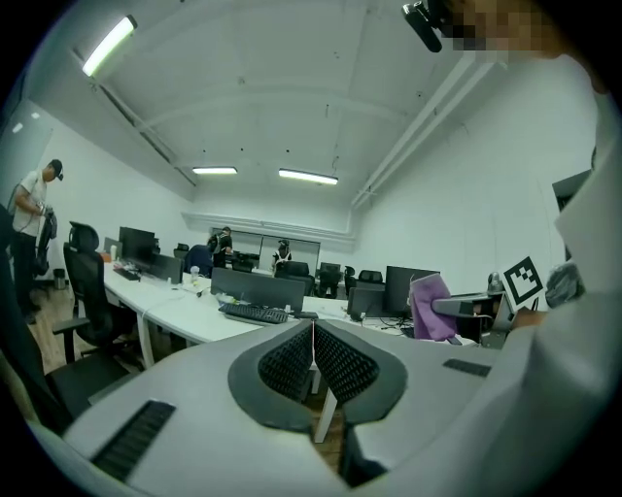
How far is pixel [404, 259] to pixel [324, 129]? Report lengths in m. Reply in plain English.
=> Approximately 2.58 meters.
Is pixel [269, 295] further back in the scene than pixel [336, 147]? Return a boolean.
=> false
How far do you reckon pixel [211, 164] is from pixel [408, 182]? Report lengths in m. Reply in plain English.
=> Just about 4.63 meters.
